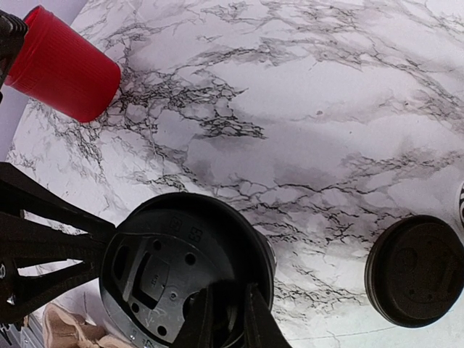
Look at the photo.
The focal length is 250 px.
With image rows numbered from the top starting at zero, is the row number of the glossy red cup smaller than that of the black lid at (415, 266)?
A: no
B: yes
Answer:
B
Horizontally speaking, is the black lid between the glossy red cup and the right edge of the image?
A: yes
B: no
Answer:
A
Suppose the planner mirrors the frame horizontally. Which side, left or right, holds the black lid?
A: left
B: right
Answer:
A
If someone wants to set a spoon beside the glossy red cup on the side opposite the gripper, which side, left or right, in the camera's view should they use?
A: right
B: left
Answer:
B
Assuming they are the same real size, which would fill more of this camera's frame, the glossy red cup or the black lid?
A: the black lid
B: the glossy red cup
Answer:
A
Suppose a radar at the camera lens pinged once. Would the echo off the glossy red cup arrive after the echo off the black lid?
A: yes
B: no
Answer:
A
